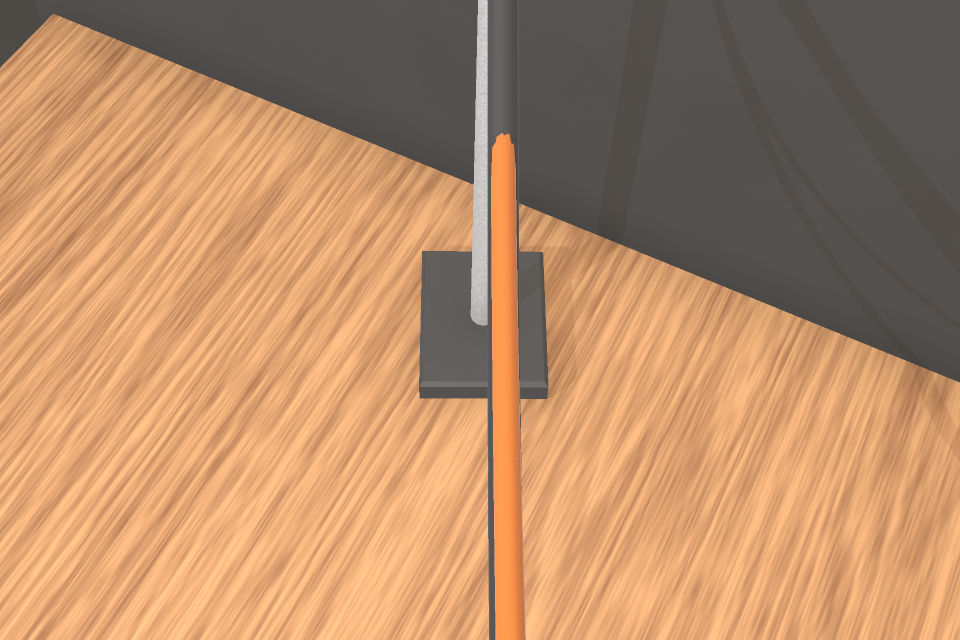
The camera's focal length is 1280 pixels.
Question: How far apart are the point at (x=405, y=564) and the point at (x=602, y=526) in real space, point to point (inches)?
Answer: 3.6 in.

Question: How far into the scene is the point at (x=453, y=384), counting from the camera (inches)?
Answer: 23.7 in.

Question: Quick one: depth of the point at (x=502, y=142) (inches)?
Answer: 14.5 in.

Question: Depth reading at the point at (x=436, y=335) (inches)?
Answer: 24.2 in.

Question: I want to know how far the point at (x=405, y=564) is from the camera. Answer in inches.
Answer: 22.3 in.

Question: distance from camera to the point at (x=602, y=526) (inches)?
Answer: 22.8 in.

